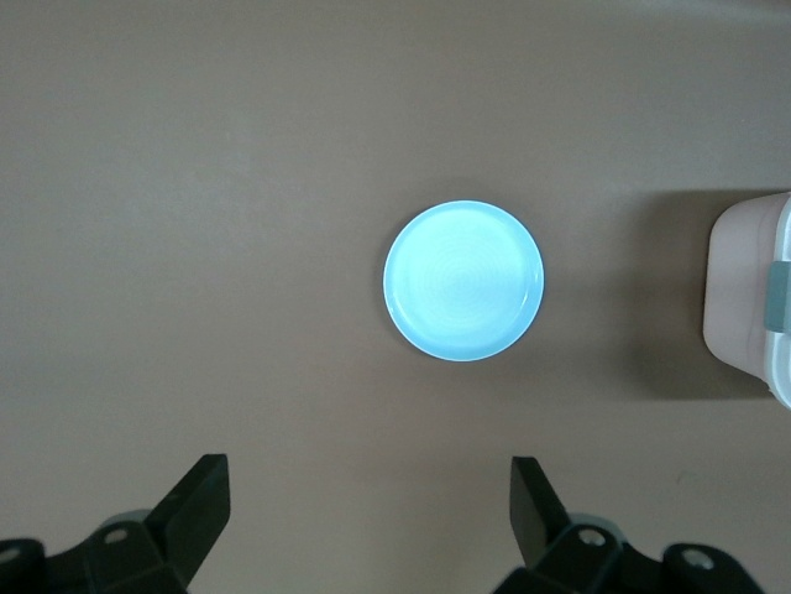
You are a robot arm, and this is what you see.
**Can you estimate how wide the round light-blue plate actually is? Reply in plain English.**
The physical width of the round light-blue plate comes out to 7.4 in.

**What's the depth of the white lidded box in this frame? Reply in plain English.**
Measured from the camera, the white lidded box is 18.8 in away.

